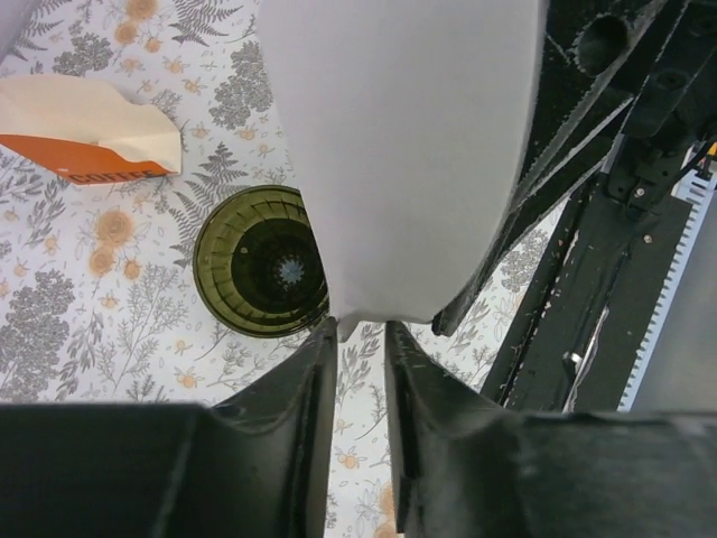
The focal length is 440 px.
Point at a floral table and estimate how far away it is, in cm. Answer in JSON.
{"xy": [102, 325], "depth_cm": 50.4}
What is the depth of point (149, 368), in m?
0.497
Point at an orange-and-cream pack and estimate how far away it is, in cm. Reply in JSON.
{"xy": [84, 139], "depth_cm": 43.3}
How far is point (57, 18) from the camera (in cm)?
55.5
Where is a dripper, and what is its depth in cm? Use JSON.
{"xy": [263, 261], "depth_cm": 36.4}
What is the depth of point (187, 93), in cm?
53.9
